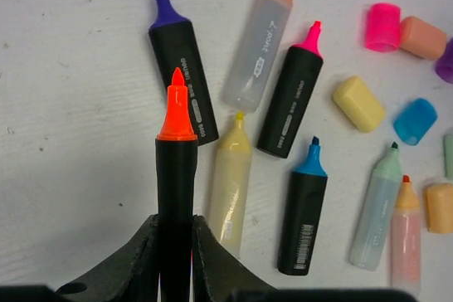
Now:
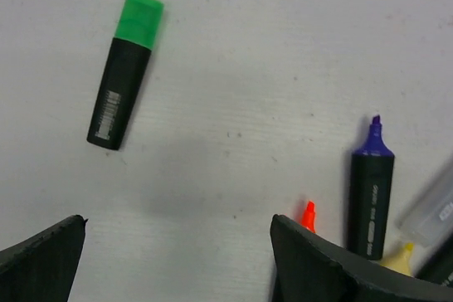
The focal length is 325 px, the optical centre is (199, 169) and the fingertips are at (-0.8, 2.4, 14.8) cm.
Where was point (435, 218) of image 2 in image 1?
[251, 77]
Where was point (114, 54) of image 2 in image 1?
out of view
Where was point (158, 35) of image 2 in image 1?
out of view
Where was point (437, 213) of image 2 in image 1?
[252, 72]
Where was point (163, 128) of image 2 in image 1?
out of view
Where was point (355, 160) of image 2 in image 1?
[153, 37]
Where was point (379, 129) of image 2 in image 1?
out of view
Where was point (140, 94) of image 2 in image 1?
out of view
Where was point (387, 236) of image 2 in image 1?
[216, 114]
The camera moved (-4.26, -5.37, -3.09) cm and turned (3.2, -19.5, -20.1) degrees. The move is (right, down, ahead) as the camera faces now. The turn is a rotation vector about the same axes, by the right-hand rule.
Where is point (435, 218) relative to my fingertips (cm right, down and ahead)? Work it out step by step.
Same point in image 1: (251, 77)
Lens distortion: small
Without the rotation = (251, 77) rotated by (-3.2, 19.5, 20.1) degrees = (403, 132)
Disparity in y = 132 − 218 = -86 px
Pixels from centre = 132 − 169 = -37 px
Depth = (focal length × move down − pixels from centre × move ahead) ÷ disparity = (325 × (-5.37) − (-37) × (-3.09)) ÷ (-86) = (-1745.25 − 114.33) ÷ (-86) = -1859.58 ÷ (-86) = 21.6 cm
Right of the camera ≈ 15.9 cm
Down from the camera ≈ 3.3 cm
From the fingertips = (right, down, depth) − fingertips = (15.9, 3.3, 21.6) − (-0.8, 2.4, 14.8) = (16.7, 0.9, 6.8) cm
Would the fingertips close on that exact spot? no
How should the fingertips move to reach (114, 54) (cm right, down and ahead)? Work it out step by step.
Same point in image 1: out of view, so can't triangulate
Estimated depth ≈ 21.5 cm
Right of the camera = (x − centre x) × depth ÷ focal length = (114 − 199) × 21.5 ÷ 325 = -5.6 cm
Down from the camera = (y − centre y) × depth ÷ focal length = (54 − 169) × 21.5 ÷ 325 = -7.6 cm
From the fingertips = (right, down, depth) − fingertips = (-5.6, -7.6, 21.5) − (-0.8, 2.4, 14.8) = (-4.8, -10.0, 6.7) cm
Would the fingertips close on that exact spot? no
